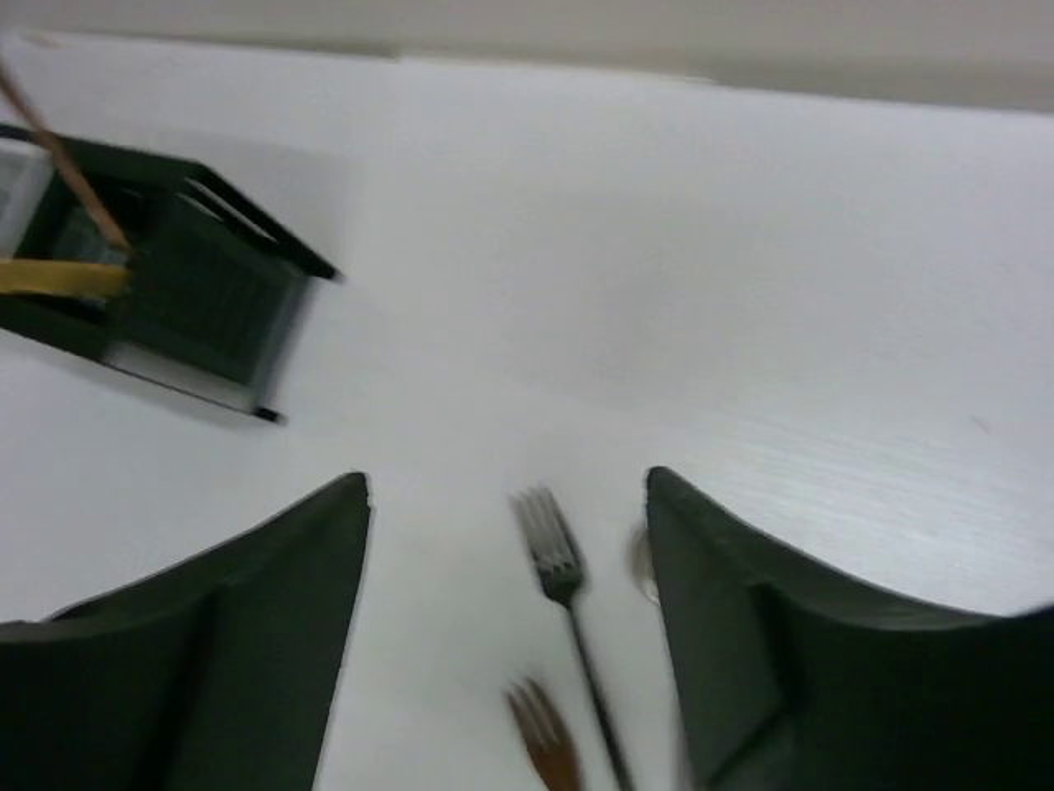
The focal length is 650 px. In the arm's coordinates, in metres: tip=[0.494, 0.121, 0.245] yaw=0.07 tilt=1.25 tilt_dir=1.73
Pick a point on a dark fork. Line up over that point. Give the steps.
Dark fork: at (544, 526)
Where the gripper would land: (628, 572)
Offset right in the picture ≈ -0.043 m
Offset up in the picture ≈ 0.025 m
Picture right, in the arm's axes = (cos(yaw), sin(yaw)) = (cos(0.07), sin(0.07)) = (0.998, 0.070)
Picture up, in the arm's axes = (-sin(yaw), cos(yaw)) = (-0.070, 0.998)
Move = offset right × picture right + offset up × picture up = -0.043 × (0.998, 0.070) + 0.025 × (-0.070, 0.998) = (-0.045, 0.022) m
New position = tip + move = (0.494, 0.121) + (-0.045, 0.022) = (0.449, 0.143) m
Length of the move = √((-0.045)² + 0.022²) = 0.050 m
Lined up before the move (within 0.02 m)? 0.050 ≥ 0.02, so no
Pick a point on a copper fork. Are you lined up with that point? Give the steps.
Copper fork: at (539, 724)
Where the gripper would land: (628, 572)
Offset right in the picture ≈ -0.050 m
Offset up in the picture ≈ -0.073 m
Picture right, in the arm's axes = (cos(yaw), sin(yaw)) = (cos(0.07), sin(0.07)) = (0.998, 0.070)
Picture up, in the arm's axes = (-sin(yaw), cos(yaw)) = (-0.070, 0.998)
Move = offset right × picture right + offset up × picture up = -0.050 × (0.998, 0.070) + (-0.073) × (-0.070, 0.998) = (-0.045, -0.076) m
New position = tip + move = (0.494, 0.121) + (-0.045, -0.076) = (0.449, 0.045) m
Length of the move = √((-0.045)² + (-0.076)²) = 0.088 m
Lined up (within 0.02 m)? 0.088 ≥ 0.02, so no
